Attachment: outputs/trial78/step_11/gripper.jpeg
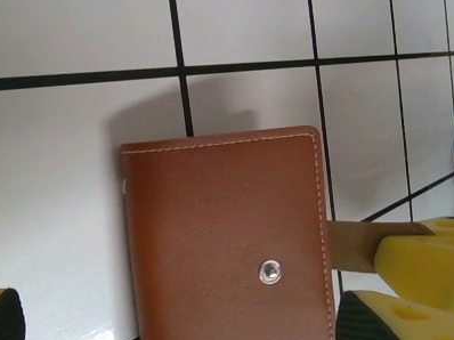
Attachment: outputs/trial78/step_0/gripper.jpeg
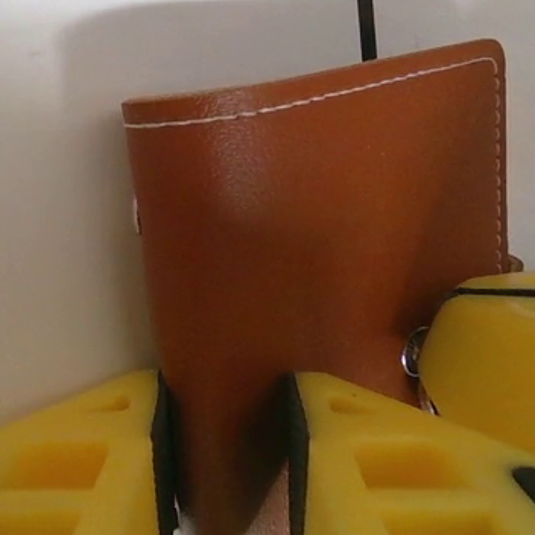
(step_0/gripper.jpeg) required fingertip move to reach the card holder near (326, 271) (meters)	right by 0.014 / up by 0.020 / forward by 0.006
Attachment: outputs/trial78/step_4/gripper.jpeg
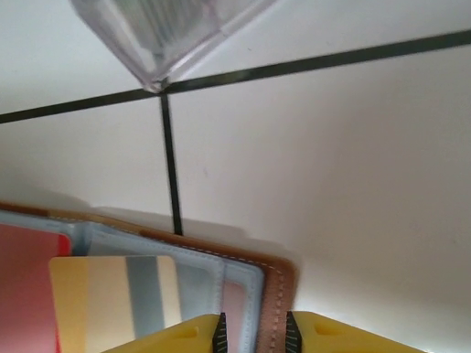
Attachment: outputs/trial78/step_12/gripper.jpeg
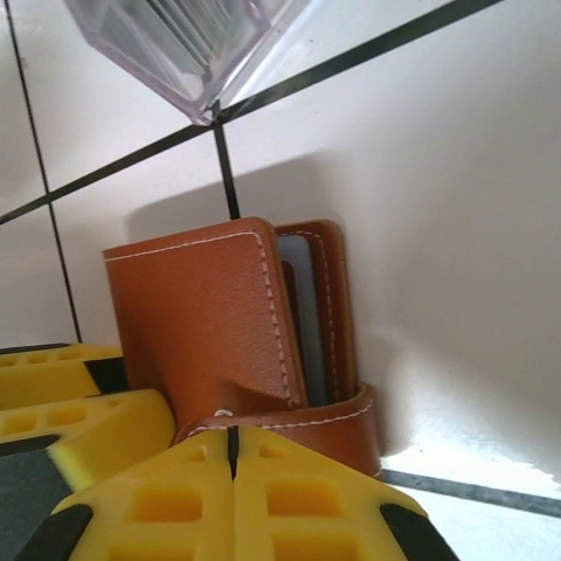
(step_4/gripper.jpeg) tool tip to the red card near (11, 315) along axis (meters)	0.043
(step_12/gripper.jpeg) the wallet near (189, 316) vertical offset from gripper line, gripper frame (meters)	up by 0.009
